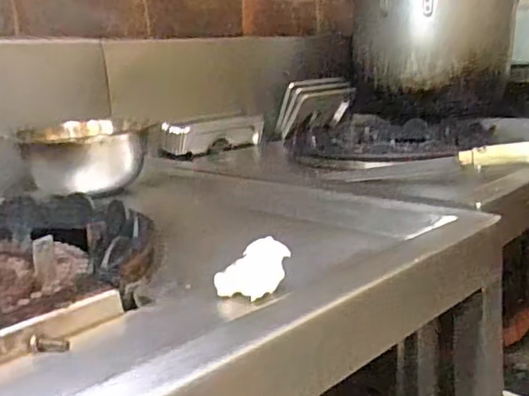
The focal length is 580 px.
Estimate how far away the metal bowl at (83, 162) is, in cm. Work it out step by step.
Edges: (18, 150), (147, 150)
True span ≈ 15.7 cm
Span in the image = 147 − 18 = 129 px
Distance = focal length × true span ÷ span in the image = 580 × 15.7 ÷ 129 = 70.6 cm
